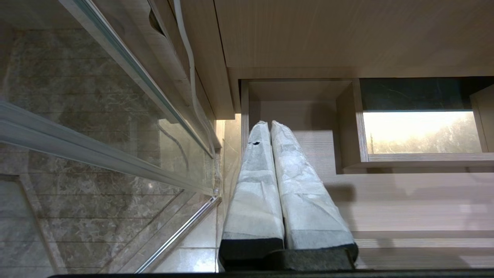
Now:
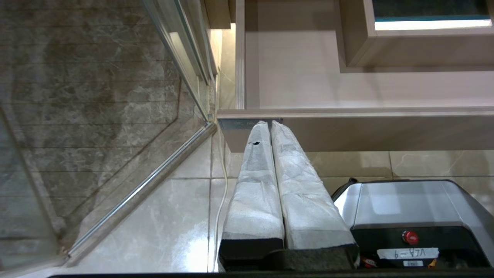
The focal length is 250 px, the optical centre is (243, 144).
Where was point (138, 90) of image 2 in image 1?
[149, 161]
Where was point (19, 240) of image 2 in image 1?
out of view
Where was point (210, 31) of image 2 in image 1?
[214, 120]
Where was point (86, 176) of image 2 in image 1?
[100, 247]
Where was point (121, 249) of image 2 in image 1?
out of view
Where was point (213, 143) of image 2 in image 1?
[218, 212]
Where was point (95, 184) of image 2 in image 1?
[108, 255]
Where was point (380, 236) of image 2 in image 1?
out of view
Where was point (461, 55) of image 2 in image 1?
[446, 166]
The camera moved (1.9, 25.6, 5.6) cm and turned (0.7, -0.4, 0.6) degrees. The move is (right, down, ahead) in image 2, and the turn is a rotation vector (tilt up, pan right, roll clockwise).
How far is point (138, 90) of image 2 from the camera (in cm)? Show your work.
Same point in image 1: (149, 161)
Lens distortion: small
With the camera's turn undone = (149, 161) rotated by (-0.7, 0.4, -0.6) degrees = (151, 165)
Disparity in y = 165 - 90 = 75 px
Pixels from centre = 165 - 144 = 21 px
Depth = (focal length · move down - pixels from centre · move ahead) / disparity = (250 · 25.6 - 21 · 5.6) / 75 = (6400 - 117.6) / 75 = 6282.4 / 75 = 83.8 cm
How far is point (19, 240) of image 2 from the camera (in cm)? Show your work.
Same point in image 1: out of view, so can't triangulate
Depth ≈ 71.7 cm
